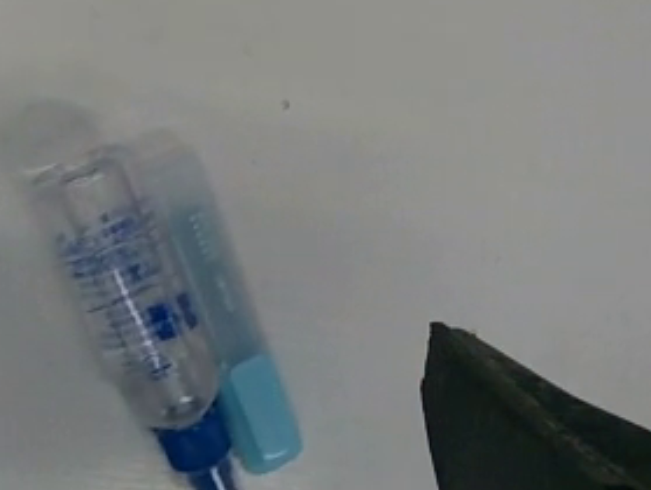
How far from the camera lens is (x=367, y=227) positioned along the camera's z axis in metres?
0.338

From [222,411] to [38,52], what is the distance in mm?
132

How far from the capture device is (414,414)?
0.360m

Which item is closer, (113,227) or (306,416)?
(113,227)

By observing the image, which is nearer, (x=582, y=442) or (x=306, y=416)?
(x=582, y=442)

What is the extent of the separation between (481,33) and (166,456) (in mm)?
190

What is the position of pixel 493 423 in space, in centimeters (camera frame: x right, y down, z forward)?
(2.0, 2.2, 11.4)

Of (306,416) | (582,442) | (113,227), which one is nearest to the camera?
(582,442)

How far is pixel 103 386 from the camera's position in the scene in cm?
29.9

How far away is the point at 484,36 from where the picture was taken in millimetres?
349

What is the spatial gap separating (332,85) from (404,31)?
35 millimetres

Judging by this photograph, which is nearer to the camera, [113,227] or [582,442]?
[582,442]

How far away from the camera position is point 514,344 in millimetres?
378

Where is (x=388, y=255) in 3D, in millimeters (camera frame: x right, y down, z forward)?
(22, 4, 344)

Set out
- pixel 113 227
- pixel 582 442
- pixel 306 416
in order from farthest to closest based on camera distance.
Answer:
pixel 306 416, pixel 113 227, pixel 582 442

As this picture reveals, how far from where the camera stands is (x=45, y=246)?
0.283 meters

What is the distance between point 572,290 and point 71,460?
211mm

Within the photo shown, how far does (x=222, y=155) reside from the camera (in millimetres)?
307

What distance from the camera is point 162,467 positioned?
1.029 ft

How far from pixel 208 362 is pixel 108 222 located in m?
0.062

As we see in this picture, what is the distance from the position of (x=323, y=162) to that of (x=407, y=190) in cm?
3.6

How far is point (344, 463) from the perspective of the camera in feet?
1.142

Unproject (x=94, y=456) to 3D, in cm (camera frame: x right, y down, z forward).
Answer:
(-7.8, 7.1, 30.1)
